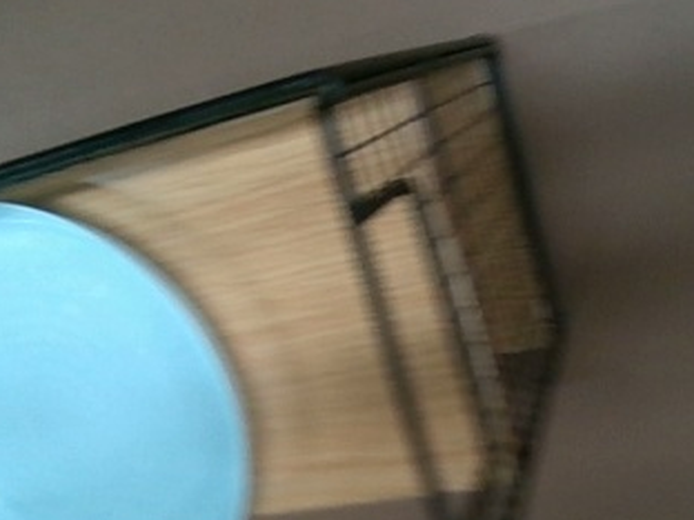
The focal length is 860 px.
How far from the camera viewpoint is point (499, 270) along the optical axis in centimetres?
40.3

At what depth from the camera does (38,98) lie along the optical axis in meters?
0.51

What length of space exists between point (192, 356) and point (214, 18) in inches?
8.33

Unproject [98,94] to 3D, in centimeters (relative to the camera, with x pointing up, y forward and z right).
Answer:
(9.1, 49.5, -13.6)

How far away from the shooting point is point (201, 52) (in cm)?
46.8

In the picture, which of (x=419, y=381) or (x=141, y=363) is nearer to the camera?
(x=419, y=381)

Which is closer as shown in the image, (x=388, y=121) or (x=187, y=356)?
(x=388, y=121)

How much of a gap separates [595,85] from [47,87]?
0.30 meters

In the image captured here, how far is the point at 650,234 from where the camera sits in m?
0.42

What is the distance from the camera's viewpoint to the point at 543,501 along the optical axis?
478mm

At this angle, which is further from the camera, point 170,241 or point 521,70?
point 521,70

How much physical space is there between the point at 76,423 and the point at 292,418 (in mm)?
91

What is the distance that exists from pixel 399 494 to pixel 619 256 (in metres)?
0.18

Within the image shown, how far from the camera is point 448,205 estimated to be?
0.29 metres

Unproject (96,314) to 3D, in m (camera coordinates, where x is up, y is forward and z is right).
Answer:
(-0.021, 0.333, -0.094)

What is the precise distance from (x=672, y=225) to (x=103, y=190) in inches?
10.40

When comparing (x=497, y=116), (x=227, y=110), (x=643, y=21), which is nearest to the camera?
(x=227, y=110)

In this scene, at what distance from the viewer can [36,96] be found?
50.8 cm

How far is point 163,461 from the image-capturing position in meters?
0.34

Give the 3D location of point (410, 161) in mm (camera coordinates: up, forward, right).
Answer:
(33, 290, 22)

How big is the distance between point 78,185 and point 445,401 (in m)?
0.16

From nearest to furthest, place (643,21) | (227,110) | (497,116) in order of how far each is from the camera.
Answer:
(227,110)
(643,21)
(497,116)

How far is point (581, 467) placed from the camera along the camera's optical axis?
1.527 ft
